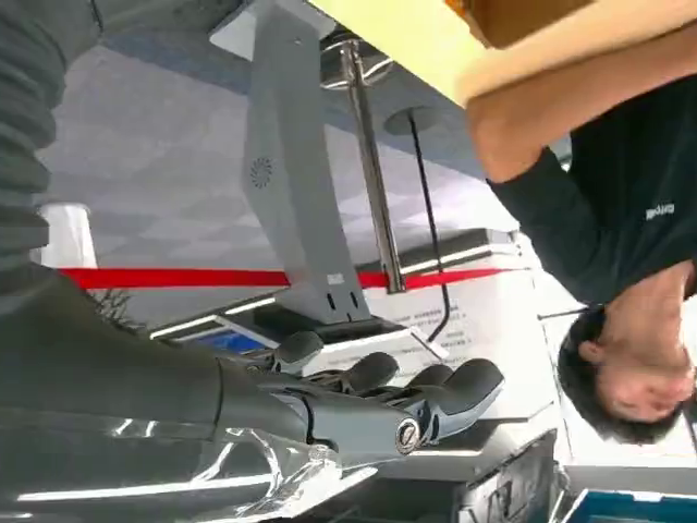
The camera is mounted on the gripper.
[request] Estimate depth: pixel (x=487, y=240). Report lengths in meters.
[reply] 4.951 meters, roughly.
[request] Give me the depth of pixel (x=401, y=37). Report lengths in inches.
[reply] It's roughly 18.2 inches from the lens.
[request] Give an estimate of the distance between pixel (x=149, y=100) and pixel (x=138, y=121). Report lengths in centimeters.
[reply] Close to 17.3 centimeters.
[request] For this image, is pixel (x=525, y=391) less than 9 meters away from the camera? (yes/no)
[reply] yes
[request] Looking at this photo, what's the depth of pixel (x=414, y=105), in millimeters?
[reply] Looks like 2099 millimeters.
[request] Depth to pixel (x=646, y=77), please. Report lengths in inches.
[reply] It's about 21.1 inches away.
